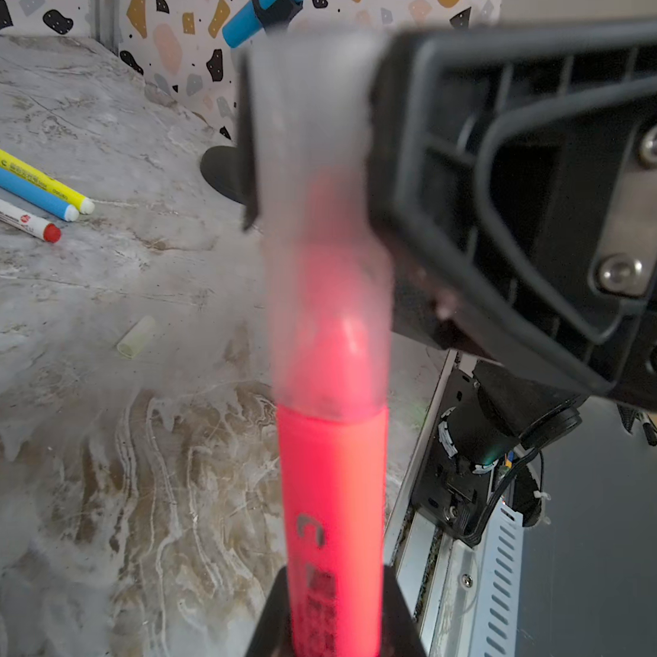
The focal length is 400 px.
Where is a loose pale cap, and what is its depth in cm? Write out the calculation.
Position in the image: (135, 337)
Opposite edges: (121, 355), (155, 319)
Apparent span = √((155 − 121)² + (355 − 319)²) = 50 px
Real span ≈ 4.0 cm
Distance from the camera = focal length × real span / apparent span = 400 × 4.0 / 50 = 32.0 cm
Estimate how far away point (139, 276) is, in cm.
38.0
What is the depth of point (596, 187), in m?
0.072
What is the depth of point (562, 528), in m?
0.426
